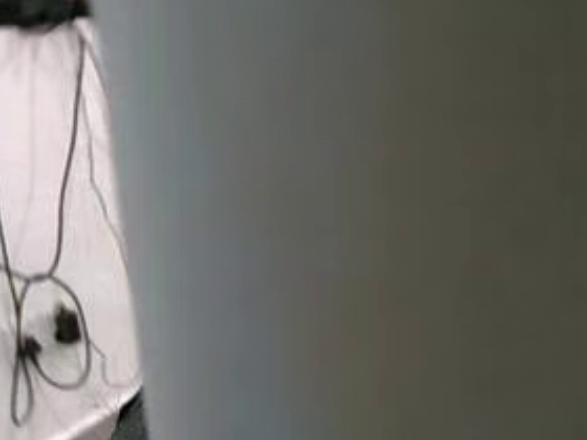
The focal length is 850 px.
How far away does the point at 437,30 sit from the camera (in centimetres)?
4.1

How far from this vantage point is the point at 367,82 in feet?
0.140

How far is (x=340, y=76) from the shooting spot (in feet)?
0.141

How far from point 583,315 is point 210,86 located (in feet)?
0.078

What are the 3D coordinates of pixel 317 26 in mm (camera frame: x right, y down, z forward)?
(1, -10, 43)

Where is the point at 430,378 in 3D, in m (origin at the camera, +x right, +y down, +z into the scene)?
(0.008, 0.009, 0.048)

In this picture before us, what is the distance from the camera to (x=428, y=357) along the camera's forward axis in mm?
47

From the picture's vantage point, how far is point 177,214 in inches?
1.99

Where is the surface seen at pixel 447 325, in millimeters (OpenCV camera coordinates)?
(9, 6, 46)

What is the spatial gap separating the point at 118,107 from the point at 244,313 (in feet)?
0.049

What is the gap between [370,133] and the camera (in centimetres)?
4.3

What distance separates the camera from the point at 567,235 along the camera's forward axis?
1.70 inches

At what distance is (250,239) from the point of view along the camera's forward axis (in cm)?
4.8

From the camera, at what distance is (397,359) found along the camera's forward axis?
0.048 meters
